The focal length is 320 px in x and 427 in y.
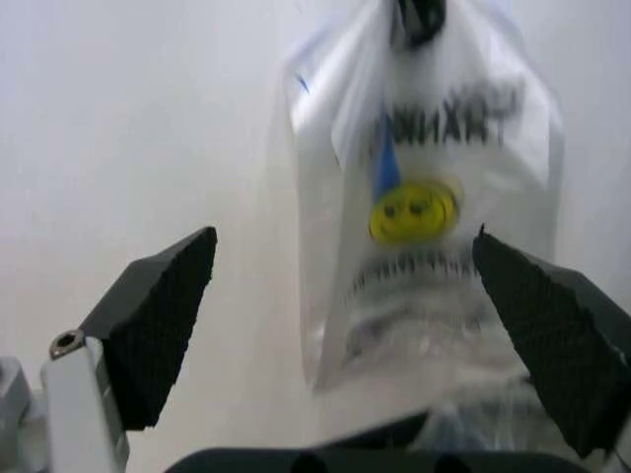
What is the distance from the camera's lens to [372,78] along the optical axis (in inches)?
13.48

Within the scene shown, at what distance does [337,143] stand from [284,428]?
35.0 centimetres

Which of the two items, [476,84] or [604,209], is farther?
[604,209]

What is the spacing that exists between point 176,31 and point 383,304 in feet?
1.14

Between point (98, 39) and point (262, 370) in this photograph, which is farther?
point (262, 370)

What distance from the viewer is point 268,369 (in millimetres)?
470

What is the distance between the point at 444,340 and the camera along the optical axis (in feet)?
1.47

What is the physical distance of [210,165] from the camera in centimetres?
38.2

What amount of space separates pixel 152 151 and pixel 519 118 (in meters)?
0.42

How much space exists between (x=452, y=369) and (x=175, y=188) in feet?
1.37

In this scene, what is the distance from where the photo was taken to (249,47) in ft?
1.16

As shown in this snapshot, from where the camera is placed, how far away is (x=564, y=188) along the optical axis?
46.4cm

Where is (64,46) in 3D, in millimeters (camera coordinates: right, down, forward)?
(-257, -148, 328)

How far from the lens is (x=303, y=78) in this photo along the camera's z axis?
1.128 feet

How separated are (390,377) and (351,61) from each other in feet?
1.13

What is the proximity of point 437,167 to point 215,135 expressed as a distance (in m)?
0.27

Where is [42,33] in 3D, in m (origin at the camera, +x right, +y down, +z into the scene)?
(-0.275, -0.155, 0.323)

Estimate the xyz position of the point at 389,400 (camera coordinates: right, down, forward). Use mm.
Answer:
(124, 198, 521)

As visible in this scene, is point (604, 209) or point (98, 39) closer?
point (98, 39)

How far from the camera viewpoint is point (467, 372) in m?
0.46

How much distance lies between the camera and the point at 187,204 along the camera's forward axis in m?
0.39
